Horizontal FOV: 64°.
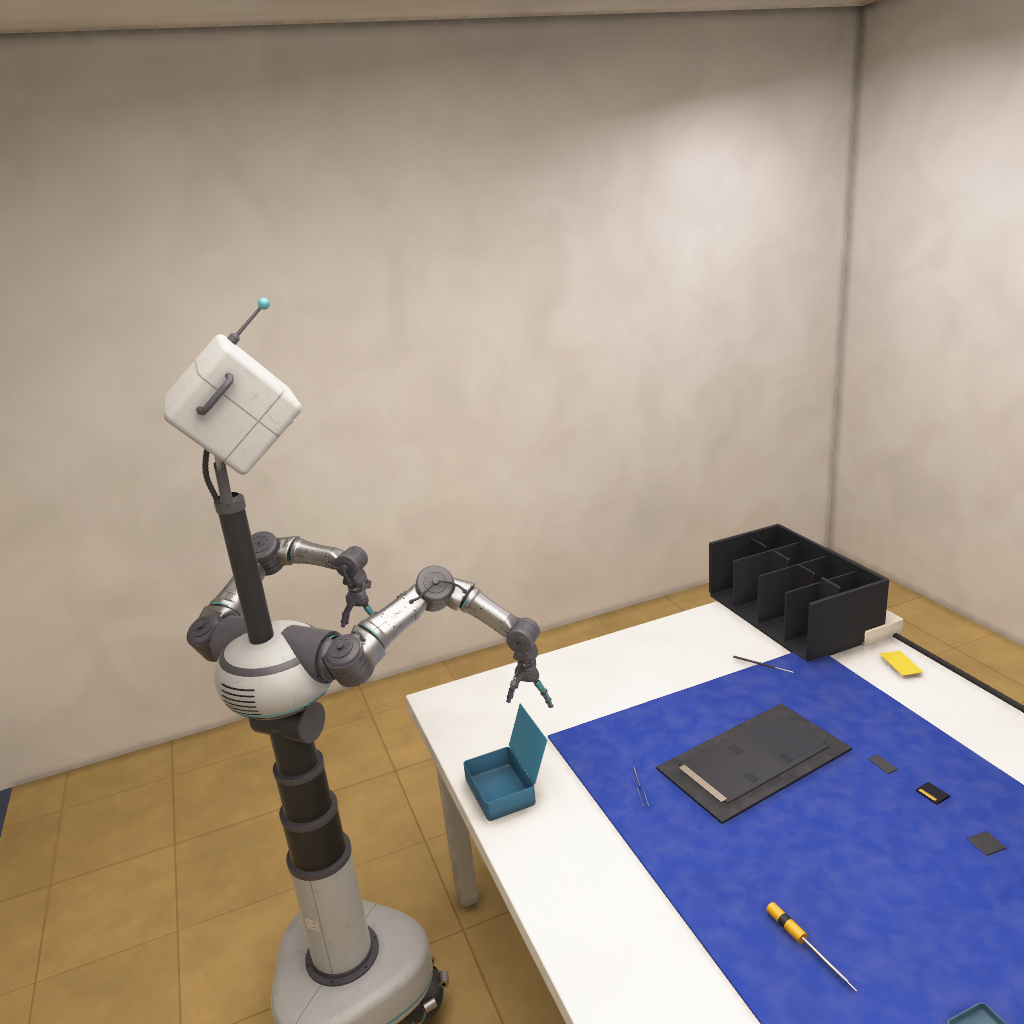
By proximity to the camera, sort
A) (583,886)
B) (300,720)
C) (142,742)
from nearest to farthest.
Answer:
(583,886), (300,720), (142,742)

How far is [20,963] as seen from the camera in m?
2.490

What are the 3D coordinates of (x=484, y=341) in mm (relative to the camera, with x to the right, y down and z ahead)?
(-114, -708, 3418)

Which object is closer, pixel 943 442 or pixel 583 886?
pixel 583 886

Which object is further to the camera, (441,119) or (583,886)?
(441,119)

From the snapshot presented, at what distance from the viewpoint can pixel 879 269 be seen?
380.2 centimetres

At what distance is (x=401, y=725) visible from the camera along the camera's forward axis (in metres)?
3.413

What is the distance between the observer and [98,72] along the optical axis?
8.645ft

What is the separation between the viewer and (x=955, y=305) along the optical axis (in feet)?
11.391

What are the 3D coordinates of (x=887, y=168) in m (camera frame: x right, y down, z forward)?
(1.658, -1.517, 3.637)

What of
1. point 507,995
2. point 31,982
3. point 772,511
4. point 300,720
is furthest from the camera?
point 772,511

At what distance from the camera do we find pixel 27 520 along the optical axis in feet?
9.775

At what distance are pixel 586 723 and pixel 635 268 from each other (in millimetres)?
2189

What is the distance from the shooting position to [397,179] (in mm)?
3083

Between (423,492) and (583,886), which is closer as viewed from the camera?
(583,886)

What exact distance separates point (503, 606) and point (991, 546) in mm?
2162

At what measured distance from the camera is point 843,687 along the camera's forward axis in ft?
7.080

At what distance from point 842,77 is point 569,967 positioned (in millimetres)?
3756

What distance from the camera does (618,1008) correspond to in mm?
1403

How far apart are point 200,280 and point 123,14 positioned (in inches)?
32.35

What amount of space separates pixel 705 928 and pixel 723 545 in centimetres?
132.5

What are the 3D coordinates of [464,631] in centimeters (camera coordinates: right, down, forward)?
(-22.1, 55.7, 383.8)

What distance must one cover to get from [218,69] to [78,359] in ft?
3.588
